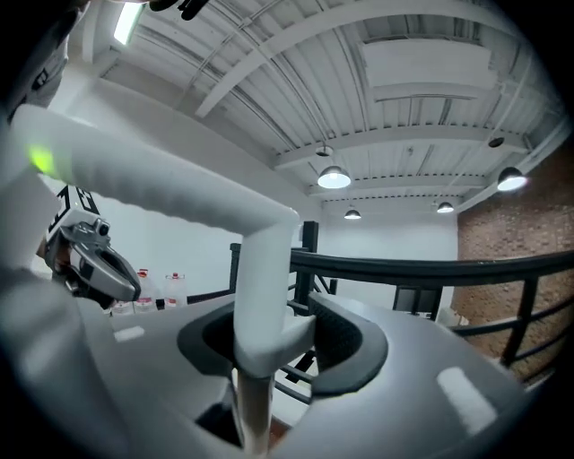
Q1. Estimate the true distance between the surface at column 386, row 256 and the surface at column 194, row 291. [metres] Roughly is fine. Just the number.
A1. 5.8

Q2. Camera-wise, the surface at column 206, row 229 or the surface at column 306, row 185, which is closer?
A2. surface at column 206, row 229

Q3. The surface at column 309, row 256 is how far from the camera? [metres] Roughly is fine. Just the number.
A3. 0.5

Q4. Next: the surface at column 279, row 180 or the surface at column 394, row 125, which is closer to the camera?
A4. surface at column 394, row 125

